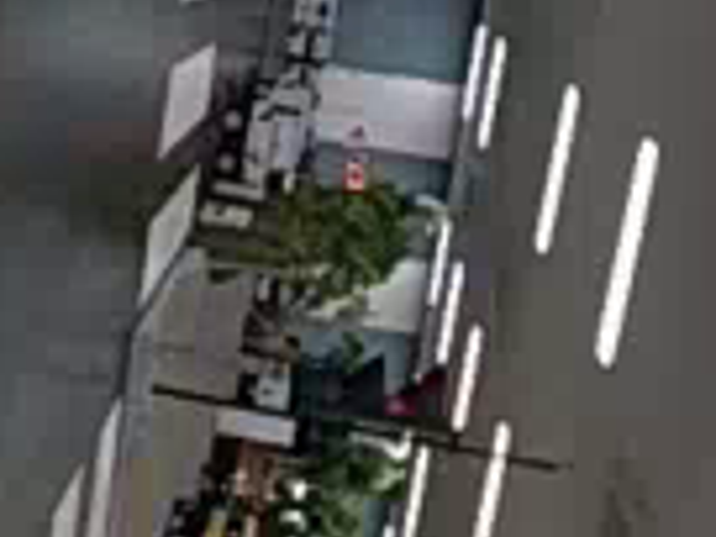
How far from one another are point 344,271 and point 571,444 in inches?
103.95

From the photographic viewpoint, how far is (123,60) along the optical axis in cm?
511.9

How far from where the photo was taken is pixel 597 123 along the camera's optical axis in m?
7.64

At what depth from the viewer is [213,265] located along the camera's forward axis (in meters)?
8.56

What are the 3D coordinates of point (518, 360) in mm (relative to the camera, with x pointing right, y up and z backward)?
(1174, -678, -9091)

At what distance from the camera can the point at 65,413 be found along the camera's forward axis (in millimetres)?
5138

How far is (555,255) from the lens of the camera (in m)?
8.37

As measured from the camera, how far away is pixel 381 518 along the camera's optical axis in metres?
13.32

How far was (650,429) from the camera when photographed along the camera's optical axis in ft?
18.73

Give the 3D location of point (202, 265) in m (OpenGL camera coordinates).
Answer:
(-1.170, 0.025, -8.458)

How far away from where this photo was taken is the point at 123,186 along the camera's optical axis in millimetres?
5633

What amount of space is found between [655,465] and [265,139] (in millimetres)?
4673

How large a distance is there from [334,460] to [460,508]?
9.788 feet

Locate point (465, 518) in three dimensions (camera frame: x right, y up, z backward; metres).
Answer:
(0.825, -2.012, -9.776)

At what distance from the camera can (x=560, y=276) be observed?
26.331ft
